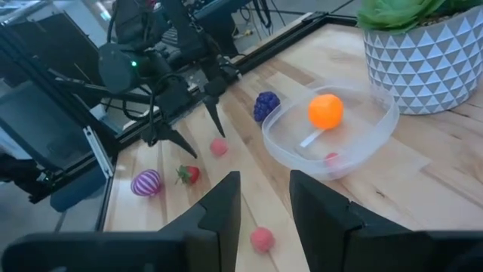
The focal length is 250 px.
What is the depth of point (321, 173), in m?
0.293
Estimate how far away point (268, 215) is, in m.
0.332
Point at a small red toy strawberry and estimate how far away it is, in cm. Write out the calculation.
Position in the image: (189, 172)
Opposite edges: (178, 174), (199, 174)
Size in pixels = 199 - 178 = 21 px
True size ~ 3.8 cm
Distance from the camera = focal length * true size / size in pixels = 250 * 3.8 / 21 = 45.2 cm
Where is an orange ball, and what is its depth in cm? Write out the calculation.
Position in the image: (326, 106)
Opposite edges: (326, 94), (326, 129)
Size in pixels = 129 - 94 = 35 px
True size ~ 5.4 cm
Distance from the camera = focal length * true size / size in pixels = 250 * 5.4 / 35 = 38.6 cm
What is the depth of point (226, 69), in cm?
71.3
